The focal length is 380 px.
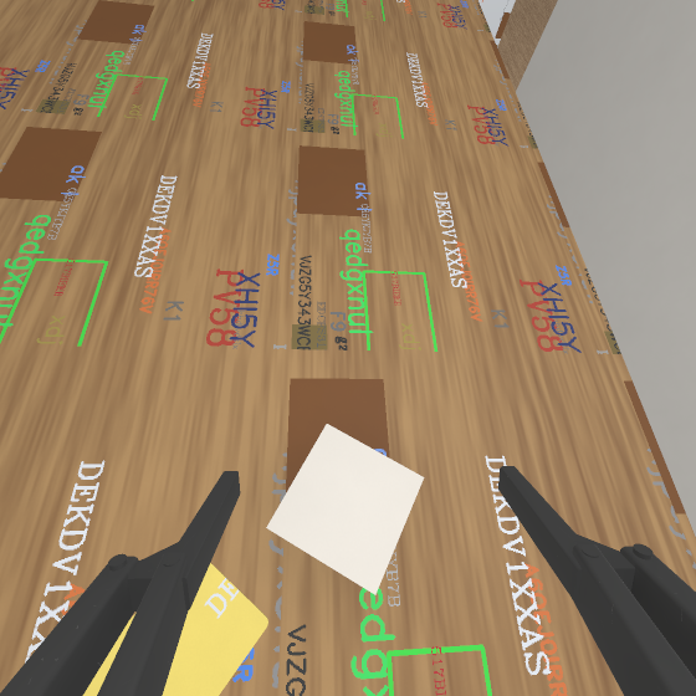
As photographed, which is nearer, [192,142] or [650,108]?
[192,142]

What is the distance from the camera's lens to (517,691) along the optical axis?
18.5 centimetres

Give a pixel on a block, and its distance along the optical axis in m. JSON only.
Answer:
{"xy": [347, 507], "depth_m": 0.168}

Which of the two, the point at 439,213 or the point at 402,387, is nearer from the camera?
the point at 402,387

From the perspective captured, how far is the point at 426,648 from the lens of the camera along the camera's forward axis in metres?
0.19

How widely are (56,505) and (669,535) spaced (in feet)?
1.14

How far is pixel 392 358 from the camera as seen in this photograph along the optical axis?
263mm

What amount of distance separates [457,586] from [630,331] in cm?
49.3

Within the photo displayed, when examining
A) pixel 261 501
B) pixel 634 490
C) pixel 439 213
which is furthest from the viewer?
pixel 439 213

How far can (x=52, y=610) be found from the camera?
0.18m

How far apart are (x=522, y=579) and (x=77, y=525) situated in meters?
0.24

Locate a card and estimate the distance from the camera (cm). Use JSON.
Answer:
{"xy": [205, 640], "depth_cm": 18.2}

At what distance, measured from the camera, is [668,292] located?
47.8 cm

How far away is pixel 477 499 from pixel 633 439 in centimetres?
11.9

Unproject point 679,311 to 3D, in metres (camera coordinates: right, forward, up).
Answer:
(0.401, 0.464, 0.044)

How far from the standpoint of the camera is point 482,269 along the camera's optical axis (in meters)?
0.31

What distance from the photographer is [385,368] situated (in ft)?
0.85

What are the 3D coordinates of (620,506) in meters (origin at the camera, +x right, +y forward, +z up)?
(0.165, 0.231, -0.096)

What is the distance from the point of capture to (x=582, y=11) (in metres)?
0.64
